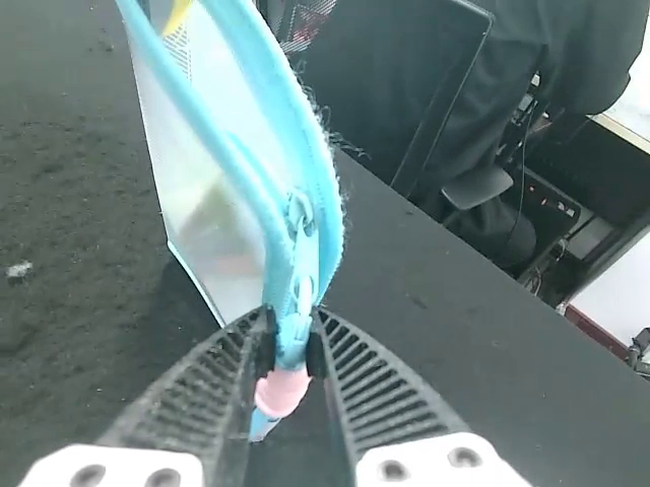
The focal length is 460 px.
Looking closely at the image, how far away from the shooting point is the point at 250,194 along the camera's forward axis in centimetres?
13.1

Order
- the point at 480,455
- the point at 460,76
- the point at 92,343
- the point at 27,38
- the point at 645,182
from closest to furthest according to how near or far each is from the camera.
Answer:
the point at 480,455
the point at 92,343
the point at 27,38
the point at 460,76
the point at 645,182

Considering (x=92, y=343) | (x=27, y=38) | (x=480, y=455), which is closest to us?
(x=480, y=455)

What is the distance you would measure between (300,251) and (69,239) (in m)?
0.235

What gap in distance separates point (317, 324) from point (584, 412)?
33.1cm

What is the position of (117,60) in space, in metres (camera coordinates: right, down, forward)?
(-0.208, -0.186, 0.478)

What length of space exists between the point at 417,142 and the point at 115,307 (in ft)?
1.731

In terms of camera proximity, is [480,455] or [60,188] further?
[60,188]

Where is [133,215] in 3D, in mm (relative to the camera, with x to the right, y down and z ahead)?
(-136, -18, 340)

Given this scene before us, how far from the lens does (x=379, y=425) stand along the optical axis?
87 mm

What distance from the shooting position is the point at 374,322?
0.348 metres

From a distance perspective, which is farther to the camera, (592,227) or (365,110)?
(592,227)

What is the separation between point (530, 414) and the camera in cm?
34.0

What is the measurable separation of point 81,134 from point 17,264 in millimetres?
142

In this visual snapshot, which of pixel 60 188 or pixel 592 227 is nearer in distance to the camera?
pixel 60 188

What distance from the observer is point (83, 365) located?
255mm

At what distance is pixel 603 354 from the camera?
0.416 m

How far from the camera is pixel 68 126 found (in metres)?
0.383

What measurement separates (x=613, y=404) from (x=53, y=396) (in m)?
0.407

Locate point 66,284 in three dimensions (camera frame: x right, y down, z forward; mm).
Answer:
(-155, 27, 284)

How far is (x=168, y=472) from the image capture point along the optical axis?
74mm

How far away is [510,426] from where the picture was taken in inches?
12.82

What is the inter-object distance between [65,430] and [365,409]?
7.99 inches
